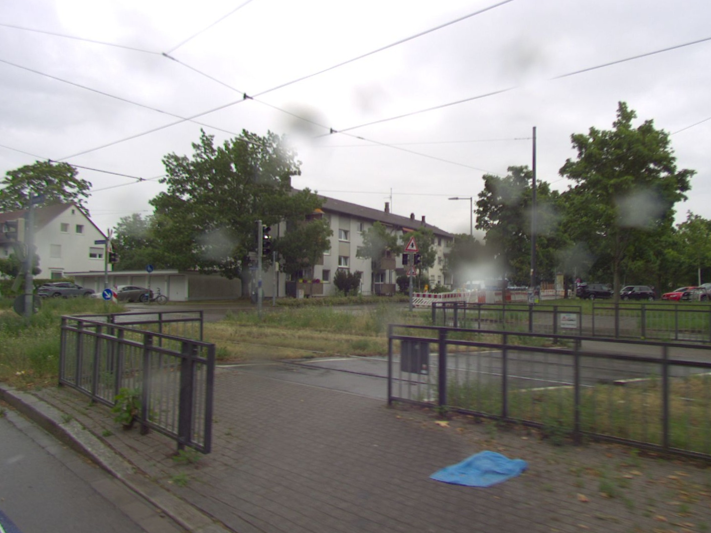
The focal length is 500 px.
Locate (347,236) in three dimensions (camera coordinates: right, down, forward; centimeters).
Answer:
(-78, -314, 5436)

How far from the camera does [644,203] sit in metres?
20.5

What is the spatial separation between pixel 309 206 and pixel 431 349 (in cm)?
2878

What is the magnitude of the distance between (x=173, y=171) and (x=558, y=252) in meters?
29.5

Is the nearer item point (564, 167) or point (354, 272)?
point (564, 167)

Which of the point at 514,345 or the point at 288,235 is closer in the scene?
the point at 514,345

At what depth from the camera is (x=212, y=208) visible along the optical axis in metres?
41.2

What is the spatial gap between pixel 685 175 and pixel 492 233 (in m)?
11.5

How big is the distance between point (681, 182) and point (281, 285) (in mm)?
32148

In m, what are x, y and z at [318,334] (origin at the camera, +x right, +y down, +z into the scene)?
(-1.06, 1.92, 14.50)

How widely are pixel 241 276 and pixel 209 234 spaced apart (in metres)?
4.36

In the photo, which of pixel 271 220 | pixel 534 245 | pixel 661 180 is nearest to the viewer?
pixel 661 180

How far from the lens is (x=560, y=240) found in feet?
122

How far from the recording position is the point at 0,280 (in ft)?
200

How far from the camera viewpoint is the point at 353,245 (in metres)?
54.7

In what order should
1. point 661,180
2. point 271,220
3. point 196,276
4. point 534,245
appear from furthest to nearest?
1. point 196,276
2. point 271,220
3. point 534,245
4. point 661,180

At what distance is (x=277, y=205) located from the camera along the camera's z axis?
117ft

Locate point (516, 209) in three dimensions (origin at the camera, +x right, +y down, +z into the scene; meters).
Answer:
(10.25, -3.53, 30.96)

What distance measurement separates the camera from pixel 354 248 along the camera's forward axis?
180ft

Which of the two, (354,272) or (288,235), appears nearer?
(288,235)

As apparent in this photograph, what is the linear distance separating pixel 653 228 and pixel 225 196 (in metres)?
31.0

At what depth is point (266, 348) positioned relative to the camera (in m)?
11.3

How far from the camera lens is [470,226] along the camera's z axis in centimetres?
3245
